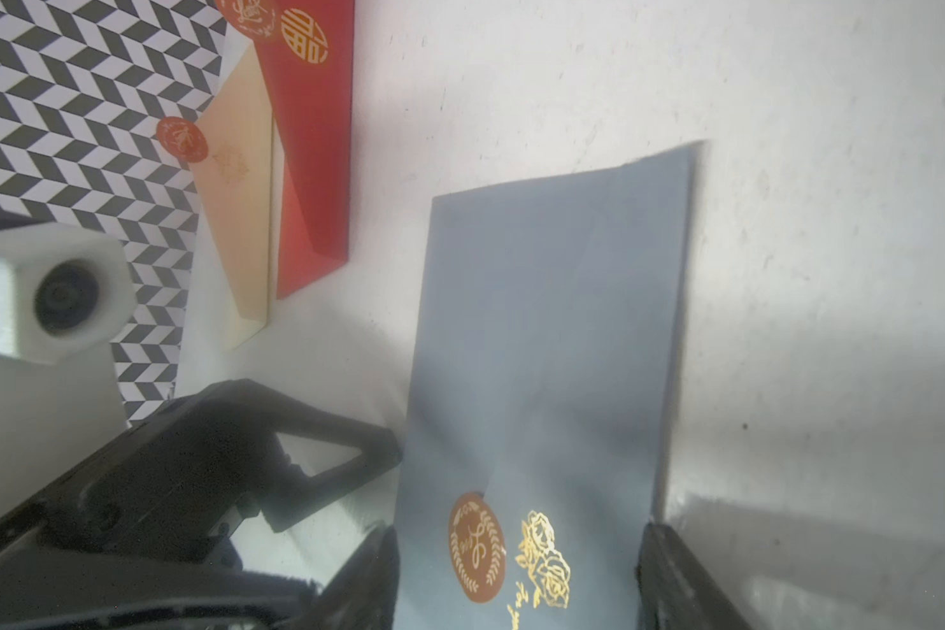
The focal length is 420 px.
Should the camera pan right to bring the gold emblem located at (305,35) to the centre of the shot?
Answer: No.
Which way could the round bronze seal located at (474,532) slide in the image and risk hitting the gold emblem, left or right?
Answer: Left.
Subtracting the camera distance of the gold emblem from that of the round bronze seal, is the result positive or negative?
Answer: Negative.
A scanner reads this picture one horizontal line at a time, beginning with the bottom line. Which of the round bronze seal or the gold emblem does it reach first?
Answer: The round bronze seal.
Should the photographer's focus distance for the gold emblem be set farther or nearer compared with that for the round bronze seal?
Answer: Farther.
